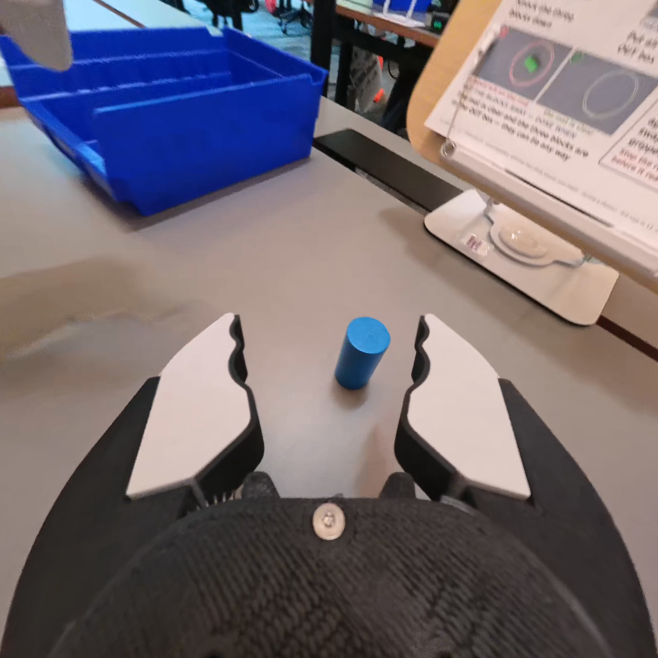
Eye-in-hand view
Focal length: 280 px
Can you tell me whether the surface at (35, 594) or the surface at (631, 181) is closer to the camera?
The surface at (35, 594).
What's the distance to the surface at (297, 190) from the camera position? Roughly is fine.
38 centimeters.
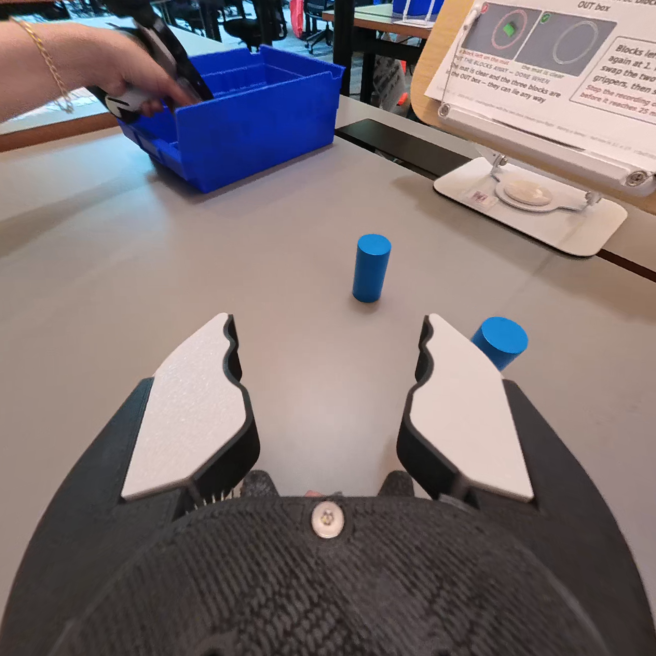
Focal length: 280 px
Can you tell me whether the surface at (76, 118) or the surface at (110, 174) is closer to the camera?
The surface at (110, 174).
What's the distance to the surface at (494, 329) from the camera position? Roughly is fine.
19 centimeters.
